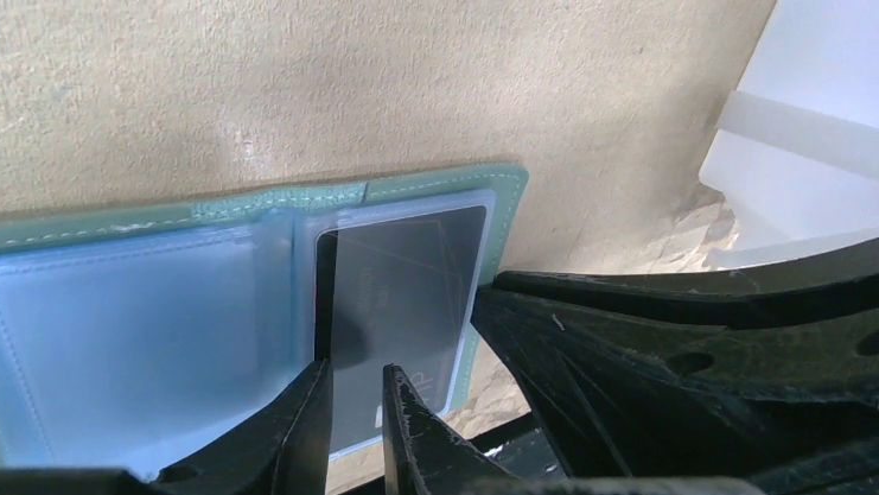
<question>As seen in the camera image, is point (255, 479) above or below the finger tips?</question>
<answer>below</answer>
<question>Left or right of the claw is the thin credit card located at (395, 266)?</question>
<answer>right</answer>
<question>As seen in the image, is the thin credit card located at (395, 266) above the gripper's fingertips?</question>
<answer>yes</answer>
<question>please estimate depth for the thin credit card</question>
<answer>roughly 15 centimetres</answer>
